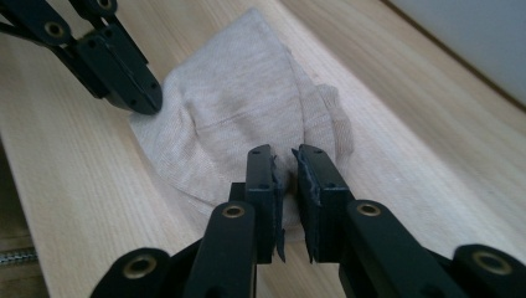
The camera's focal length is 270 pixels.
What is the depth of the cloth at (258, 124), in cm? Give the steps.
Actual size ≈ 6.2 cm
Opposite edges: (190, 194), (306, 75)
Size in the image = √((306 − 190)² + (194 − 75)²) = 166 px
Depth = focal length × actual size ÷ size in the image = 270 × 6.2 ÷ 166 = 10.1 cm
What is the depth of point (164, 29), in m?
0.165
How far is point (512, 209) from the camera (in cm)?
11.1
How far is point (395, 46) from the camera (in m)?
0.144
